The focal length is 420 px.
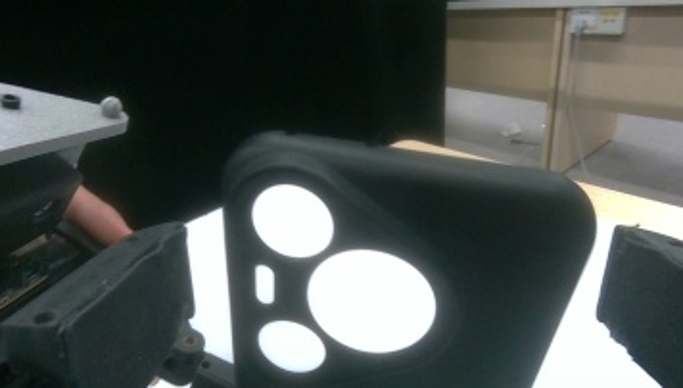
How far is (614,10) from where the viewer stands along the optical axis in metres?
1.309

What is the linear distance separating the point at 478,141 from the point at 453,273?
87.66 inches

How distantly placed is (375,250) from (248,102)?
1265mm

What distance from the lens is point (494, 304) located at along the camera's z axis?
0.084 meters

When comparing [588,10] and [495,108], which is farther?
[495,108]

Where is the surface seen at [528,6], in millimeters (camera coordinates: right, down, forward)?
(678, -677, 1504)

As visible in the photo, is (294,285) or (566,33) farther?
(566,33)

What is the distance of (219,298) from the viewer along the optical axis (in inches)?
14.00

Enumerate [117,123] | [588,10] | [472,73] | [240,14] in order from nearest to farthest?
[117,123]
[240,14]
[588,10]
[472,73]

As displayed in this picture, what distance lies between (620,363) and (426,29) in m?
1.266

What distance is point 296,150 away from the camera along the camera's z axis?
84 millimetres

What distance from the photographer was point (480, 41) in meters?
1.704

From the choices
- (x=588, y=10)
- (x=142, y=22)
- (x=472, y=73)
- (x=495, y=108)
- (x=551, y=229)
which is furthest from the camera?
(x=495, y=108)

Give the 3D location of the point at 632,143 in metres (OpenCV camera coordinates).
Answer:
(1.364, -0.239, 1.909)

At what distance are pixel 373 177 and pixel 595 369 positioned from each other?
0.248 meters

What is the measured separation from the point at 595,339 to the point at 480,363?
228 mm

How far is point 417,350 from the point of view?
3.66 inches

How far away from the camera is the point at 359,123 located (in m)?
1.627

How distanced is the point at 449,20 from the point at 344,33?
1.878 feet

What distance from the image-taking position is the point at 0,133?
4.38 inches

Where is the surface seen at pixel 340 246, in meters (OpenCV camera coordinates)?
(0.000, 0.011, 0.087)

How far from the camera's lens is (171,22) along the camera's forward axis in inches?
42.74

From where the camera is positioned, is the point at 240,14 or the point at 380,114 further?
the point at 380,114
